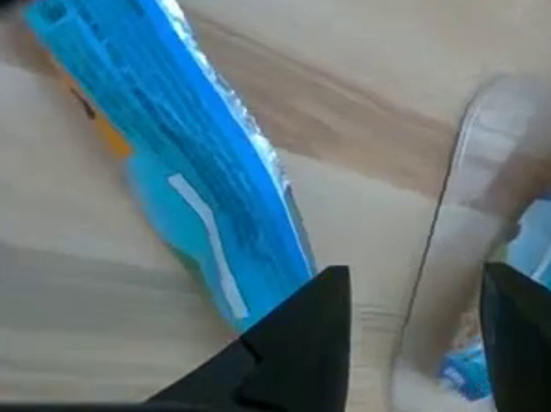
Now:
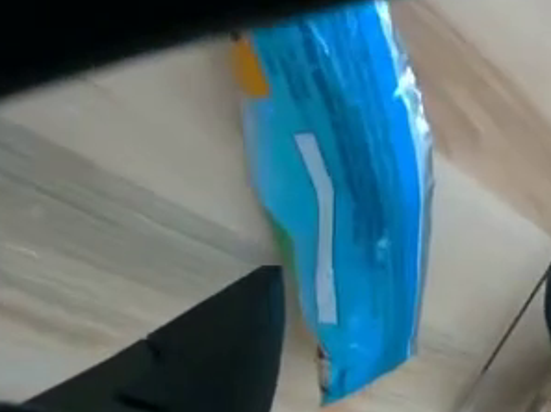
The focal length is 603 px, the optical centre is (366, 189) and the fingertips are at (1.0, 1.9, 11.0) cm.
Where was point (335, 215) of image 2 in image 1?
[219, 231]
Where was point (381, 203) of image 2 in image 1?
[247, 210]
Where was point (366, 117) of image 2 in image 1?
[212, 148]
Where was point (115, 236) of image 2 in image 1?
[52, 299]
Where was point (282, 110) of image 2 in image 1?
[149, 161]
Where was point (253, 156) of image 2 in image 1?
[143, 204]
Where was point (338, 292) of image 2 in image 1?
[242, 291]
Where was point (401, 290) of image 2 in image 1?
[292, 273]
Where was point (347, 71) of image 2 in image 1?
[186, 118]
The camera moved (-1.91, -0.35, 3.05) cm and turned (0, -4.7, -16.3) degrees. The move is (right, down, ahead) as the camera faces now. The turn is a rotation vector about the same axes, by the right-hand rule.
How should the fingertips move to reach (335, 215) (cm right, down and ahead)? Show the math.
Match in image 1: (219, 231)
Lens distortion: small
Without the rotation = (219, 231) rotated by (0, 4.7, 16.3) degrees = (264, 195)
Disparity in x = 264 - 335 = -71 px
Pixels from centre = 264 - 366 = -102 px
Depth = (focal length * move right - pixels from centre * move ahead) / disparity = (603 * (-1.91) - (-102) * 3.05) / (-71) = (-1151.73 - (-311.1)) / (-71) = -840.63 / (-71) = 11.8 cm
Right of the camera = (x - centre x) * depth / focal length = (335 - 366) * 11.8 / 603 = -0.6 cm
Down from the camera = (y - centre y) * depth / focal length = (215 - 189) * 11.8 / 603 = 0.5 cm
From the fingertips = (right, down, depth) - fingertips = (-0.6, 0.5, 11.8) - (1.0, 1.9, 11.0) = (-1.6, -1.4, 0.8) cm
Between the fingers? maybe
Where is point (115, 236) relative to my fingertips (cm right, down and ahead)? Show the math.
Match in image 1: (52, 299)
Lens distortion: small, but the point shifts too little to triangulate reliably
Estimated depth ≈ 13.0 cm
Right of the camera = (x - centre x) * depth / focal length = (115 - 366) * 13.0 / 603 = -5.4 cm
Down from the camera = (y - centre y) * depth / focal length = (236 - 189) * 13.0 / 603 = 1.0 cm
From the fingertips = (right, down, depth) - fingertips = (-5.4, 1.0, 13.0) - (1.0, 1.9, 11.0) = (-6.4, -0.9, 2.0) cm
Between the fingers? no
